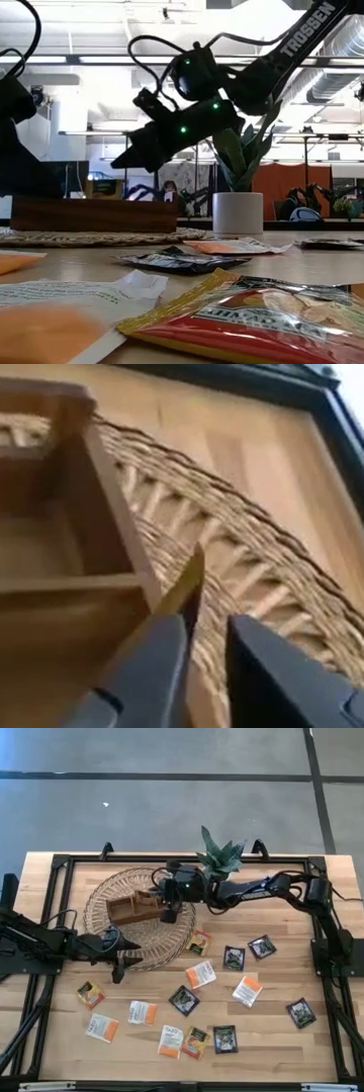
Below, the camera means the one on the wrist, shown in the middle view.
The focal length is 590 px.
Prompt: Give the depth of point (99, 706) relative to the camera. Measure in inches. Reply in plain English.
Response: Approximately 2.7 inches.

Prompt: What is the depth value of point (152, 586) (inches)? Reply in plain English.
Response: The depth is 7.5 inches.

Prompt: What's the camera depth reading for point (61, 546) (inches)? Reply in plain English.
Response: That's 9.5 inches.

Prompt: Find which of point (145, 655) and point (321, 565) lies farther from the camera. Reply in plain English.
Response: Point (321, 565) is the more distant one.

